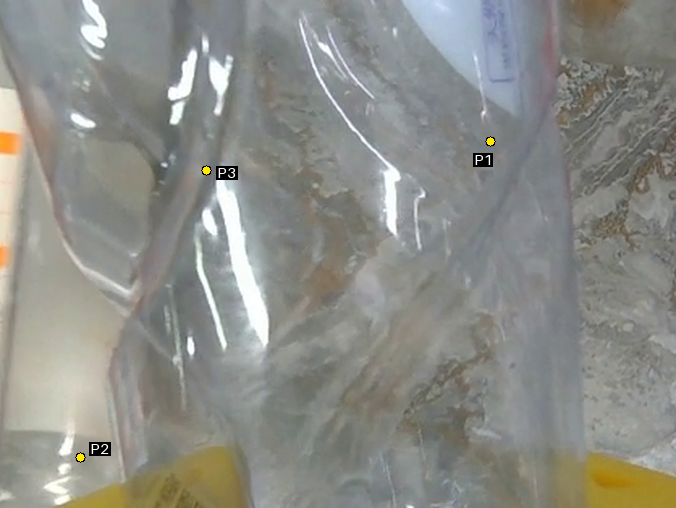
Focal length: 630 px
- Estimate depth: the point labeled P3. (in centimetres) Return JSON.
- {"value_cm": 17.9}
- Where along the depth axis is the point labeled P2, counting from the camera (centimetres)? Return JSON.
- {"value_cm": 17.9}
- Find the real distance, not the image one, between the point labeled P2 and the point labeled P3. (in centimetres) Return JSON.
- {"value_cm": 8.6}
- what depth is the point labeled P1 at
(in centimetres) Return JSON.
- {"value_cm": 16.9}
